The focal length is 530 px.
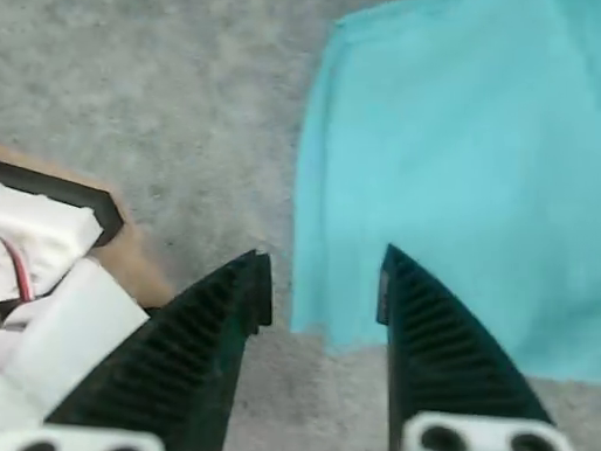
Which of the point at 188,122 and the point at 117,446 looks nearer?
the point at 117,446

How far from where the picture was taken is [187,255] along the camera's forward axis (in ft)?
0.617

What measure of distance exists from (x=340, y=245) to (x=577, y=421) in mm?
121

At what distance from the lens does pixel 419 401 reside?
8.5 cm

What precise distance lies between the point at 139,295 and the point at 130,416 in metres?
0.123

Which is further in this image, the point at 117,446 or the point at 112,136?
the point at 112,136

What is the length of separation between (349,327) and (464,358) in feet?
0.341

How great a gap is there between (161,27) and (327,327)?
0.118 m

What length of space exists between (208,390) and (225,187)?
3.57 inches

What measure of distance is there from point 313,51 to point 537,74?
60 millimetres

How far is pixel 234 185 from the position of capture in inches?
6.70

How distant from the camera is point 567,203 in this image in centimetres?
16.1

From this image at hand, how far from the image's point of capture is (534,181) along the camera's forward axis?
0.158 meters

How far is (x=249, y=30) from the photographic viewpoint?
143mm

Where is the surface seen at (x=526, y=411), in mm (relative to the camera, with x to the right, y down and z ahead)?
(35, 29, 84)

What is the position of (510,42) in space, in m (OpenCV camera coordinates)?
(0.055, -0.048, 0.137)

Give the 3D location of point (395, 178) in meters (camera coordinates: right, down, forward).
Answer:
(0.029, -0.015, 0.163)

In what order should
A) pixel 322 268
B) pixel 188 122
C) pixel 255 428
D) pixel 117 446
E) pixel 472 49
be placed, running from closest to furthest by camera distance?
pixel 117 446 < pixel 472 49 < pixel 188 122 < pixel 322 268 < pixel 255 428

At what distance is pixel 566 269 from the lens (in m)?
0.174

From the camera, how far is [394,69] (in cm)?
14.4

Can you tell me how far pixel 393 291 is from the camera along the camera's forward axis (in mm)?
119

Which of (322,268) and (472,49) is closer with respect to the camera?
(472,49)

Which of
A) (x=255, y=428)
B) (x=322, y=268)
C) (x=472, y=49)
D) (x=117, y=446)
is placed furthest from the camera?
(x=255, y=428)
